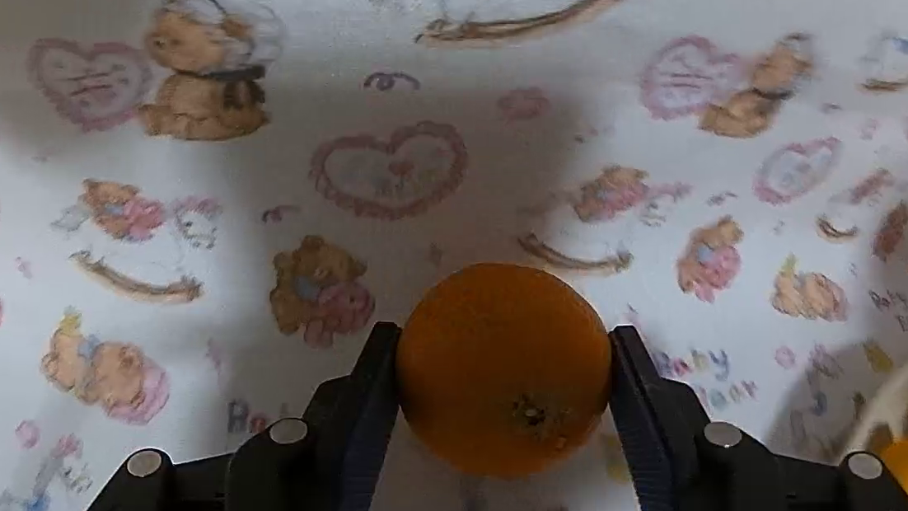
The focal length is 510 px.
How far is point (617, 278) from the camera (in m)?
0.16
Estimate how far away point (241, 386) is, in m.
0.12
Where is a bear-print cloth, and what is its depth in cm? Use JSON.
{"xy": [180, 232], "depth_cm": 11.2}
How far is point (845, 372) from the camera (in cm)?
16.4
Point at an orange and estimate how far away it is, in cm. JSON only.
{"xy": [504, 359], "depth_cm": 9.8}
